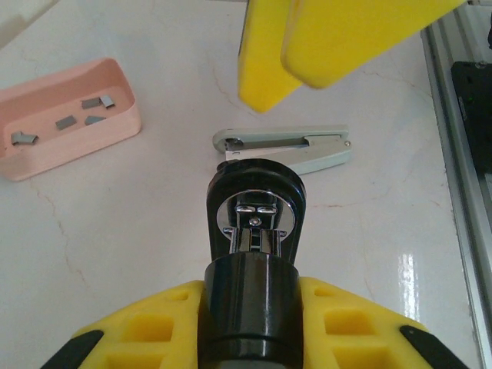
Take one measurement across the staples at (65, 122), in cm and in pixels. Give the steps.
True span ≈ 2.5 cm
Edges: (56, 127), (74, 118)
Apparent span = √((74 − 56)² + (127 − 118)²) = 20 px
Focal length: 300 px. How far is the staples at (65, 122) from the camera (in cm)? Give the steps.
Distance = focal length × true span / apparent span = 300 × 2.5 / 20 = 37.5 cm
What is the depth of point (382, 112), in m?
0.391
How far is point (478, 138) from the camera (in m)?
0.350
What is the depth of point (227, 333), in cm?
6.6
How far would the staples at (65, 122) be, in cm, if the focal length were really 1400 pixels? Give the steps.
Distance = focal length × true span / apparent span = 1400 × 2.5 / 20 = 175.0 cm
